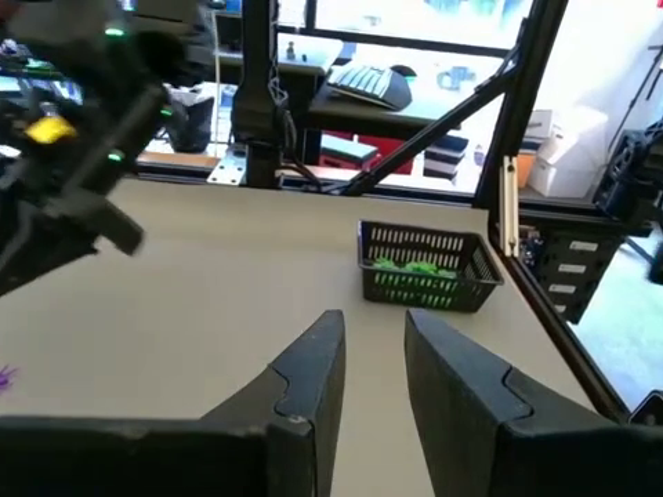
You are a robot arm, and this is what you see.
Question: what is distance of pixel (449, 392) to the camera
(Unit: cm) Number only.
Answer: 7.4

Question: How far back from the lens is pixel (636, 340)? (Unit: cm) Number only.
Answer: 183.1

Question: Between pixel (177, 232) and pixel (488, 166), which is at greater depth?
Answer: pixel (488, 166)

Question: How far does the camera sit from pixel (123, 91)? (Unit: cm) Number only.
Answer: 31.3

